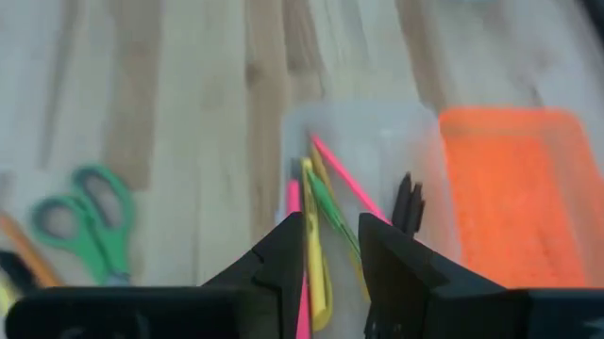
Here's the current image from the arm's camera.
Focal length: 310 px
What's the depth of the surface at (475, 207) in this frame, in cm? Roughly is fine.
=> 27 cm from the camera.
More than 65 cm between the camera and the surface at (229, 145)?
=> No
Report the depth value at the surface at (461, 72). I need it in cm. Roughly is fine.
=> Looks like 32 cm.
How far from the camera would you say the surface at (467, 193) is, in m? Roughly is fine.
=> 0.28 m, roughly.
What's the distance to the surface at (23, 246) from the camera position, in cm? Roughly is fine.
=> The surface at (23, 246) sits about 24 cm away.
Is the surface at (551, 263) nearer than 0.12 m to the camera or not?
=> No
